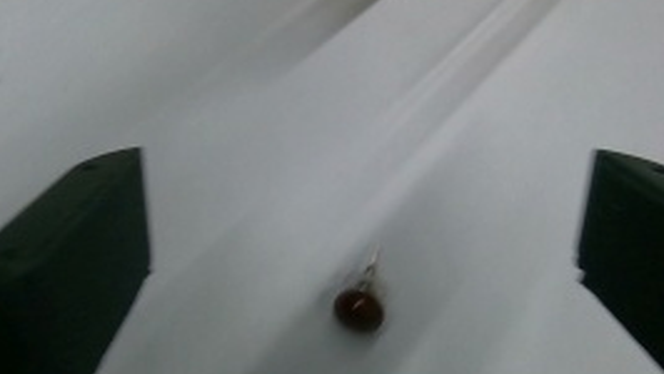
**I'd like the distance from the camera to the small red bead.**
about 12.5 cm

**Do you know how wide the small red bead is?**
about 1.1 cm

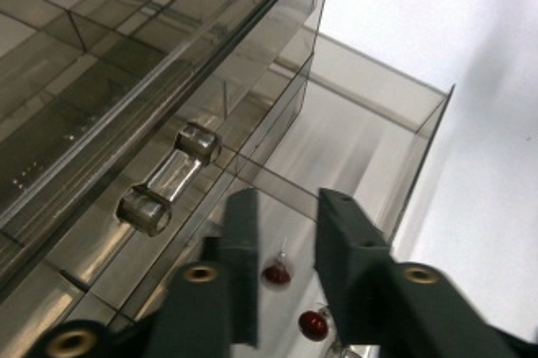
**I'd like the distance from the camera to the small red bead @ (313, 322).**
about 11.2 cm

